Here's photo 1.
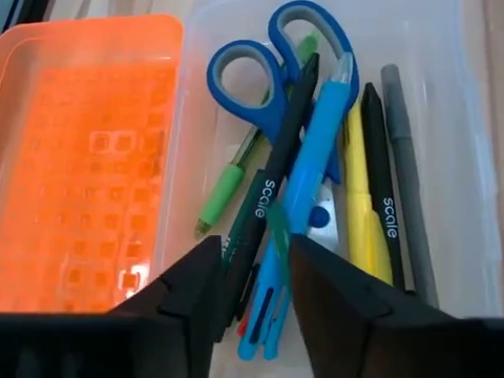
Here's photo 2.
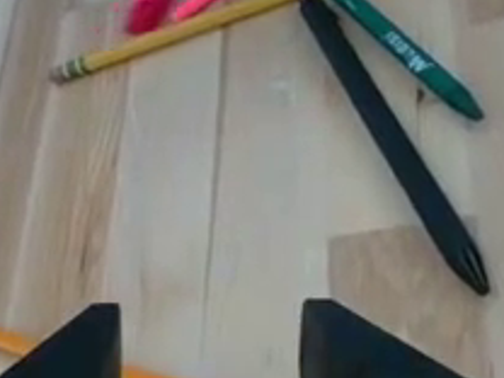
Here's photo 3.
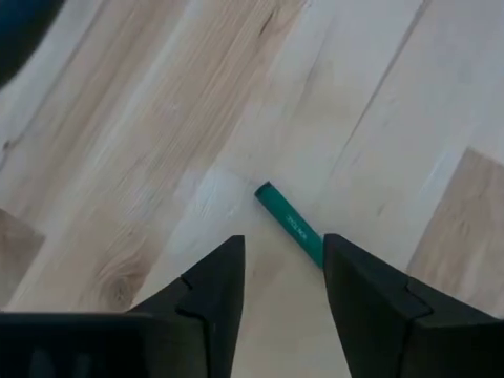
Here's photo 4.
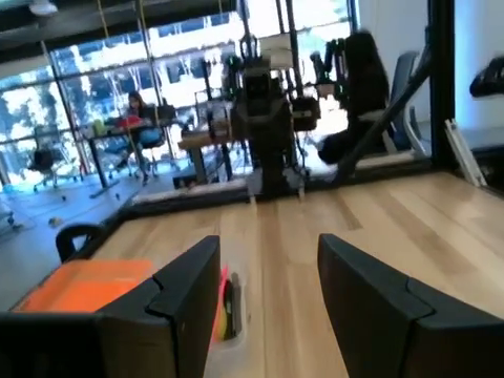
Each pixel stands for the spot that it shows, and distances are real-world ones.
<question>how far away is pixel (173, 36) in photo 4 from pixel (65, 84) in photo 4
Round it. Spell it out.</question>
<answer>fifty-nine inches</answer>
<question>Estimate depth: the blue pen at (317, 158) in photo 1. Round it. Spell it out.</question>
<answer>six inches</answer>
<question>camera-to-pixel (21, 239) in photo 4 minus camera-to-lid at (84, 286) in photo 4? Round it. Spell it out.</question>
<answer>one hundred seven inches</answer>
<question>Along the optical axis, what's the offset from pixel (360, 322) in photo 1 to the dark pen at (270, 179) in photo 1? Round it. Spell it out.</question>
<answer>four inches</answer>
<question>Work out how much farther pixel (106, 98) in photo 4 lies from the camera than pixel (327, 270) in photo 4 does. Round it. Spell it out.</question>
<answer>one hundred sixty-two inches</answer>
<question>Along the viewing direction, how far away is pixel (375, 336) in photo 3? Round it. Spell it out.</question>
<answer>three inches</answer>
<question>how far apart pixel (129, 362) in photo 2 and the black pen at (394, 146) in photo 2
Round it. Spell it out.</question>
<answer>five inches</answer>
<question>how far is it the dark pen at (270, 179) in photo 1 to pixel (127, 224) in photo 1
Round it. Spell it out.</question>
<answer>four inches</answer>
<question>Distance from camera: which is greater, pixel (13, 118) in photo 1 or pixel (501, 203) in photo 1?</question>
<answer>pixel (13, 118) in photo 1</answer>
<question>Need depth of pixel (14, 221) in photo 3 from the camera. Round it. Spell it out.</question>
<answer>six inches</answer>
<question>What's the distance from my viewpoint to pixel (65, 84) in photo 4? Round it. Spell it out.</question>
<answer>one hundred sixty-four inches</answer>
